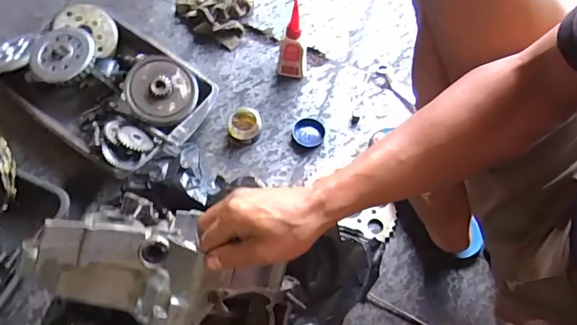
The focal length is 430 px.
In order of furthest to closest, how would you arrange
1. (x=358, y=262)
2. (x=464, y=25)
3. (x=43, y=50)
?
(x=43, y=50), (x=358, y=262), (x=464, y=25)

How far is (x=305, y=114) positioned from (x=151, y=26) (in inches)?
14.75

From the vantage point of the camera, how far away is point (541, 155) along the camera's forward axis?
0.458 m

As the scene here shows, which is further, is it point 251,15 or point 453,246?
point 251,15

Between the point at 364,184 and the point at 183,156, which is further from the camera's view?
the point at 183,156

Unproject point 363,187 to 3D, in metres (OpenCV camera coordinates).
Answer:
(0.069, 0.023, 0.391)

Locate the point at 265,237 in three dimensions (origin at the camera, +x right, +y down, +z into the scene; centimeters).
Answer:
(-2.1, 6.6, 37.7)

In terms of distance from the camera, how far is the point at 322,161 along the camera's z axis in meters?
0.774

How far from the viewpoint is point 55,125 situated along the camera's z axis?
0.737 metres

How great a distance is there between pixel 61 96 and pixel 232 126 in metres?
0.319

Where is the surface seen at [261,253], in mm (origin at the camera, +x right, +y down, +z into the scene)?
(-24, 81, 380)

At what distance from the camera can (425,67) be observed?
52.8cm

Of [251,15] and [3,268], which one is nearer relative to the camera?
[3,268]

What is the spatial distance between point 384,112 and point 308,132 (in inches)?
6.30

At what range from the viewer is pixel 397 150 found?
0.398m

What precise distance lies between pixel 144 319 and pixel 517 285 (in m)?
0.400

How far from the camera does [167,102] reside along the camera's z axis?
0.740 m

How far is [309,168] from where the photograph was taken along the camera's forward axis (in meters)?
0.767

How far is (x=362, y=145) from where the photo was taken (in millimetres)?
790

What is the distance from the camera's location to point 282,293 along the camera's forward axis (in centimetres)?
46.8

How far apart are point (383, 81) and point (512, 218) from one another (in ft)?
1.451

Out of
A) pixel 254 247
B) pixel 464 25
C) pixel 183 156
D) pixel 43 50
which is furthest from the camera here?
pixel 43 50

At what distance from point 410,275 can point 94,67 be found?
651 mm
